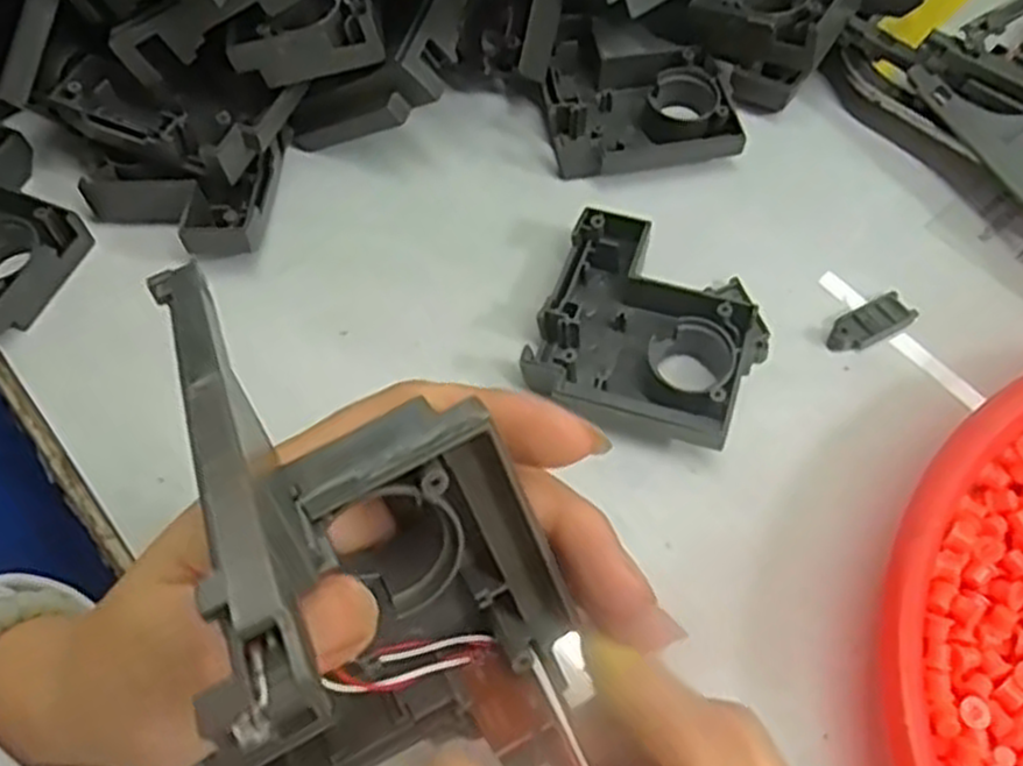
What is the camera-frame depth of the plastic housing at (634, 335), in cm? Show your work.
Opposite edges: (565, 263), (765, 360)
Real size across the line of sight ~ 8.3 cm
Size in pixels = sqrt((765 - 565)**2 + (360 - 263)**2) = 222 px
Focal length ~ 890 px
Distance = focal length * real size / size in pixels = 890 * 8.3 / 222 = 33.3 cm
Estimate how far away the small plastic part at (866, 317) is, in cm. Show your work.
Opposite edges: (830, 350), (913, 308)
Real size across the line of sight ~ 3.6 cm
Size in pixels = sqrt((913 - 830)**2 + (350 - 308)**2) = 93 px
Distance = focal length * real size / size in pixels = 890 * 3.6 / 93 = 34.5 cm
